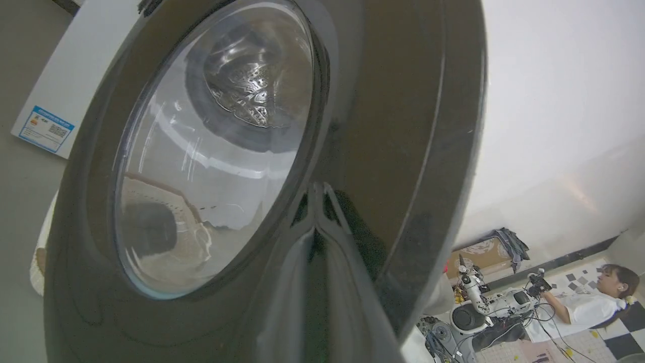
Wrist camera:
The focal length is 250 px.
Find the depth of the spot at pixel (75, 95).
It's 0.439 m away.
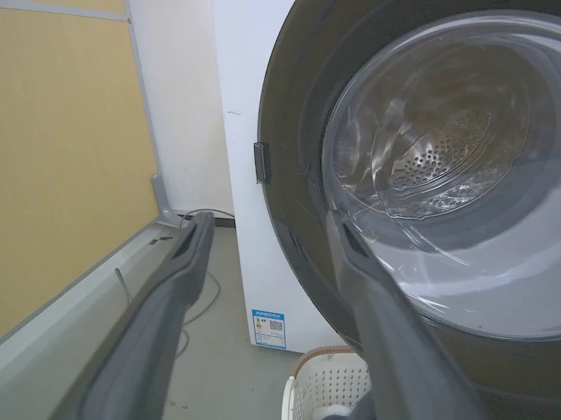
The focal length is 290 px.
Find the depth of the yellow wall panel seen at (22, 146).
It's 0.629 m away.
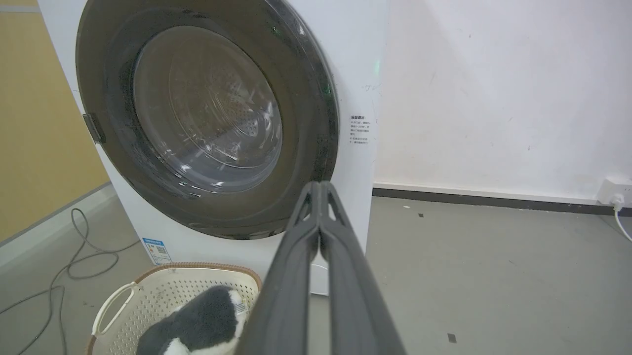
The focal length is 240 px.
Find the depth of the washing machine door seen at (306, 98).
It's 0.344 m away.
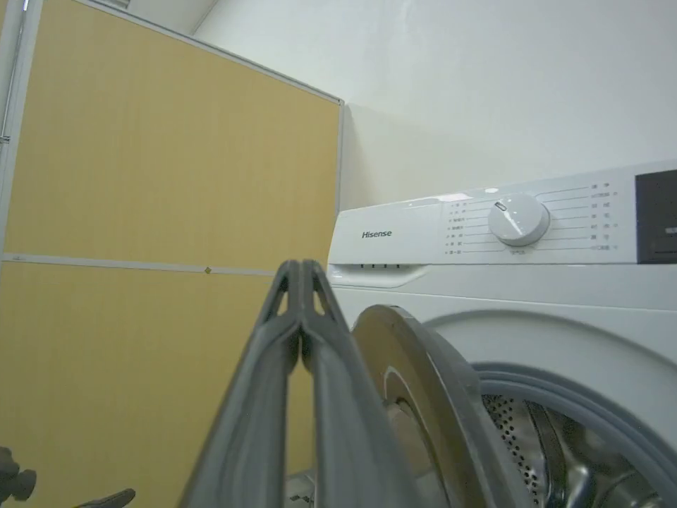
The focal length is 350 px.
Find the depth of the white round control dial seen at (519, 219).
It's 0.380 m away.
